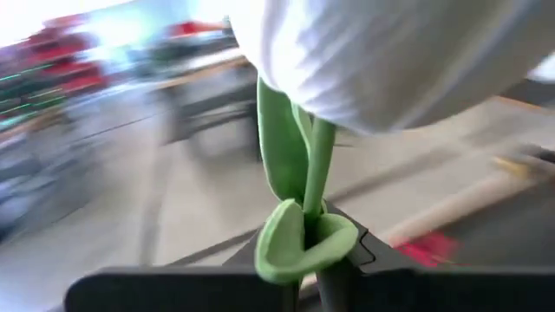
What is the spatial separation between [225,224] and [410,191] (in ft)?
3.98

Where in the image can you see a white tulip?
(391, 52)

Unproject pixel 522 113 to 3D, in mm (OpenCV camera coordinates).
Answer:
(1884, -348, 2157)

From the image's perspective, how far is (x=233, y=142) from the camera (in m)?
2.90

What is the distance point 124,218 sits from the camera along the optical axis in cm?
220.0

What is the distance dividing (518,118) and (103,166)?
154.39 inches

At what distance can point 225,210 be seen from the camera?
2012mm

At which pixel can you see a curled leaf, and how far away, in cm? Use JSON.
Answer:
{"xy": [298, 238], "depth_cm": 7.3}

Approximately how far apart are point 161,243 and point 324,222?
2.03 m

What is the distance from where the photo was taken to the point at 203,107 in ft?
9.26

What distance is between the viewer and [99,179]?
285.7 cm

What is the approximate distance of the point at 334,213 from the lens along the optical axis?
0.09 metres

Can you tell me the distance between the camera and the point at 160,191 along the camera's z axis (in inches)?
95.68

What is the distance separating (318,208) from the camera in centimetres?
8.9

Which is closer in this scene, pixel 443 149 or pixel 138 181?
pixel 443 149

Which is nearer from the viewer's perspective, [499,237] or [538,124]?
[499,237]

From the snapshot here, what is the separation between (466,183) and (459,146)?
437 mm

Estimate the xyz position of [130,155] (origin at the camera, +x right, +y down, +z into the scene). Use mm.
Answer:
(-1712, -36, 3201)

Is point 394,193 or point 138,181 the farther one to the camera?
point 138,181
